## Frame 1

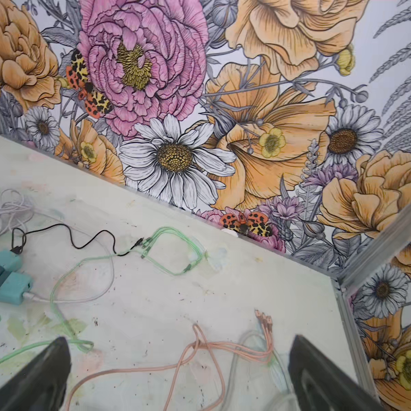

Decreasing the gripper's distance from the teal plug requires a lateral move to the left.
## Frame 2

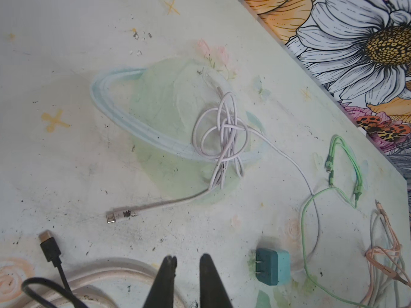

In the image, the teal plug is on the right.
